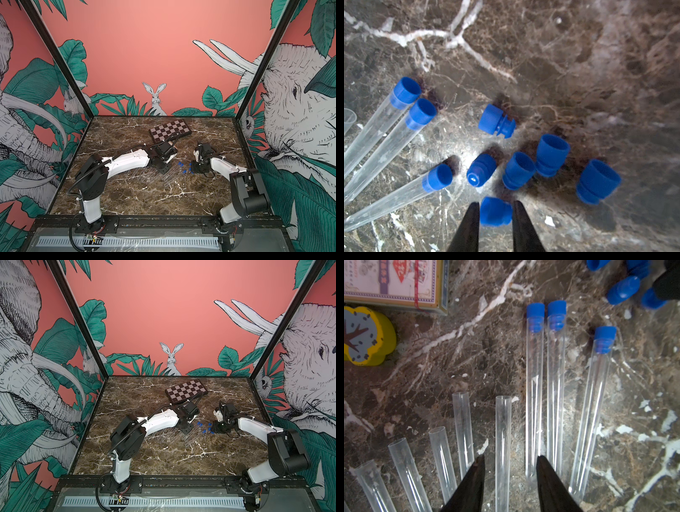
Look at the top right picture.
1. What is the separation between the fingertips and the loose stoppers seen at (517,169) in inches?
1.0
